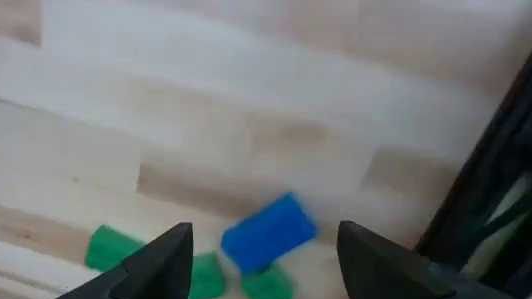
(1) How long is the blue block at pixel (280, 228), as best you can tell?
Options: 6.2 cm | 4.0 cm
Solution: 6.2 cm
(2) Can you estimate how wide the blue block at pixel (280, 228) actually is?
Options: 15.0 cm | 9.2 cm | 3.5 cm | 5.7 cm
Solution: 3.5 cm
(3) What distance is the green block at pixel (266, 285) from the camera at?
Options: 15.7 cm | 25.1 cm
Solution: 25.1 cm
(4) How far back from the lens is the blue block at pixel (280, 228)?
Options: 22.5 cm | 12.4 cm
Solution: 22.5 cm
